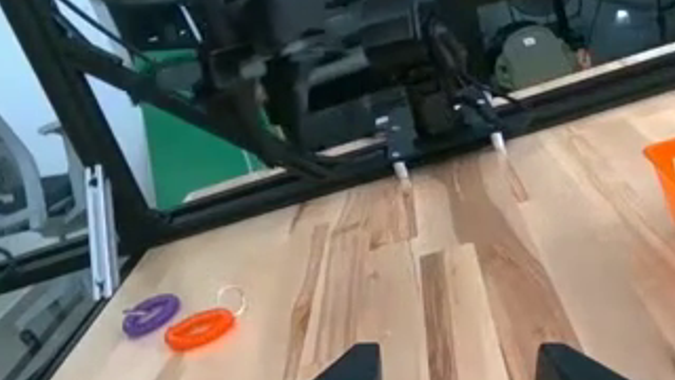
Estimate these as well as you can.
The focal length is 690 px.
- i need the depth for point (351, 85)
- ~1.042 m
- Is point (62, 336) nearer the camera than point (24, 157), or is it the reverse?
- Point (62, 336)
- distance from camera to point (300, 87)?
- ~0.529 m
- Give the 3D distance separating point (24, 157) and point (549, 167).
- ~2.342 m
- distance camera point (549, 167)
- ~0.614 m
